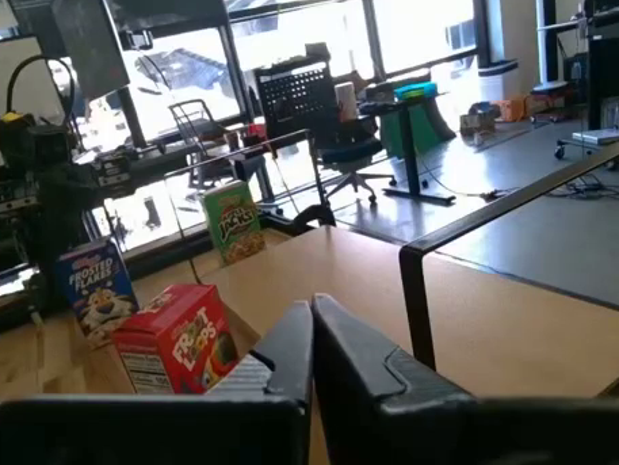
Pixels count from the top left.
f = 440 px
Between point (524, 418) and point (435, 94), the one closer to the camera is point (524, 418).
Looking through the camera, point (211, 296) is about 326 mm away.
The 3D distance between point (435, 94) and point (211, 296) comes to 3242 mm.
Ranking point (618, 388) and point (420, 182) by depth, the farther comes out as point (420, 182).
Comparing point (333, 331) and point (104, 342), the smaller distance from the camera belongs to point (333, 331).
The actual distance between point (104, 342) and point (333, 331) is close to 532 mm.
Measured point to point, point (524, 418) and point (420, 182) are 3724 mm apart.
